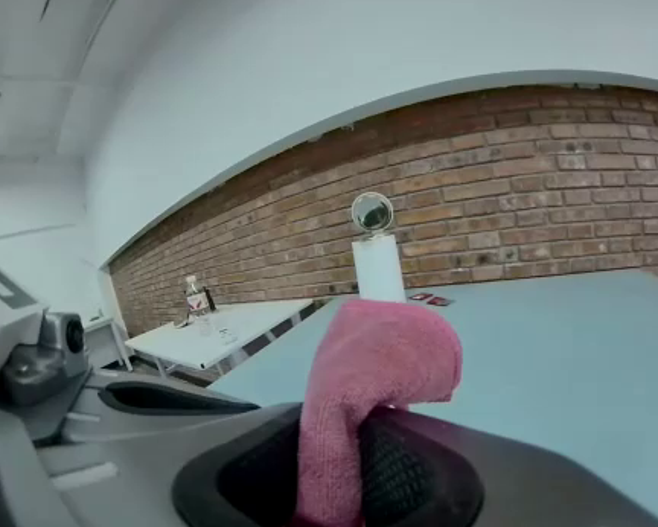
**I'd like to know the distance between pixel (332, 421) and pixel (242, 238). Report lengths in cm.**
They're about 122.0cm apart.

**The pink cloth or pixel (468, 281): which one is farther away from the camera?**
Pixel (468, 281) is further.

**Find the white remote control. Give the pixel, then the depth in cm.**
The camera can't see the white remote control from here.

